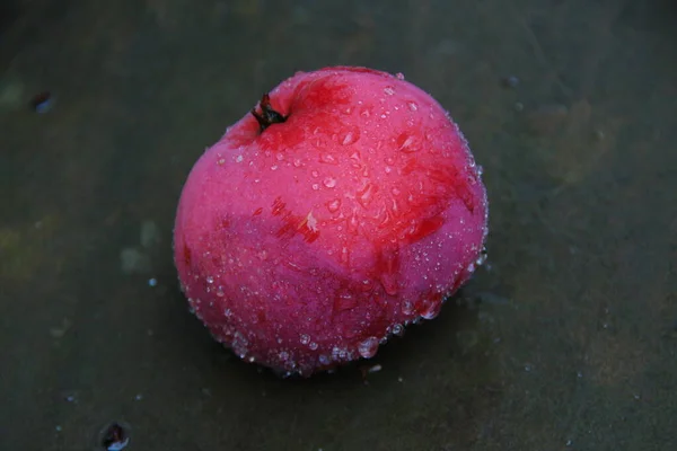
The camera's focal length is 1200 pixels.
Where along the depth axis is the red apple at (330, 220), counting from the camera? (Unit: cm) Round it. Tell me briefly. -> Maybe 26cm.
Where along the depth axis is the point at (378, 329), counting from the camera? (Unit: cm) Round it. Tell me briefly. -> Maybe 28cm.
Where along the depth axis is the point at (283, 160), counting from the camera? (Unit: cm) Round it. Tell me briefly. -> Maybe 27cm.
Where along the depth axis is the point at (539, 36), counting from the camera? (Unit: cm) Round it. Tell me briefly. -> Maybe 36cm.
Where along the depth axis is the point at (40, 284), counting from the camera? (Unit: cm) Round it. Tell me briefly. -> Maybe 32cm.
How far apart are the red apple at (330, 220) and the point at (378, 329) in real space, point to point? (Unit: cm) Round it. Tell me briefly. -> About 3cm apart.
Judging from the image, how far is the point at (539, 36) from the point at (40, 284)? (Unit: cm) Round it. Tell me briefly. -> 16cm
